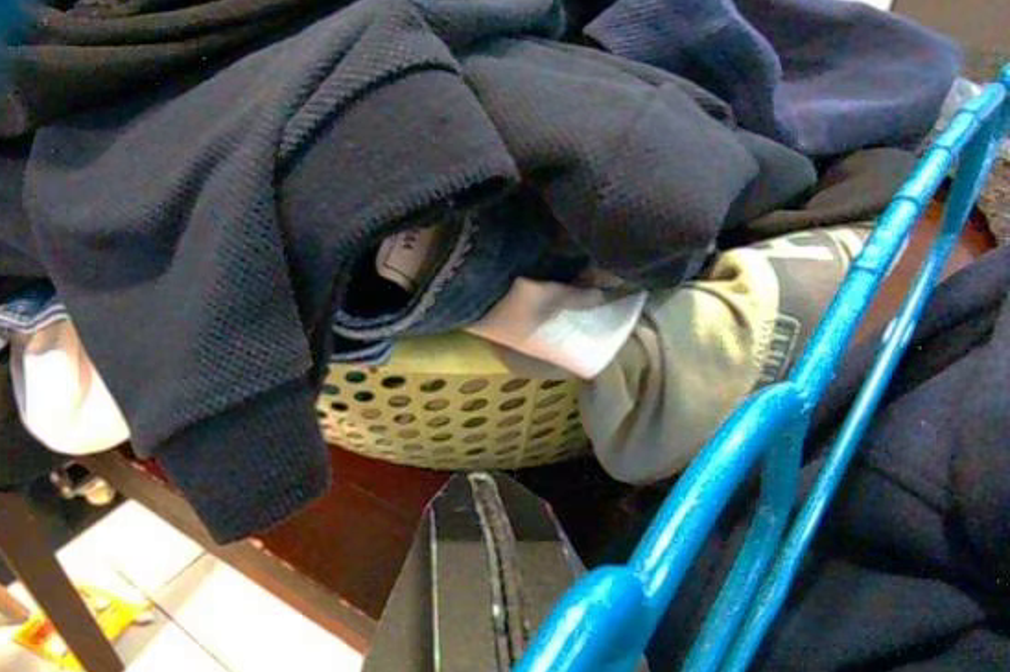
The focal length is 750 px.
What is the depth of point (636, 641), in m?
0.064
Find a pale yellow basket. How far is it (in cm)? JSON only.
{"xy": [446, 404], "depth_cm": 21.9}
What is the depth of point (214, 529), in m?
0.126
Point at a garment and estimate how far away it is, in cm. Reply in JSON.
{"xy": [717, 336], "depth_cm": 17.9}
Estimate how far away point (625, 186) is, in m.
0.113
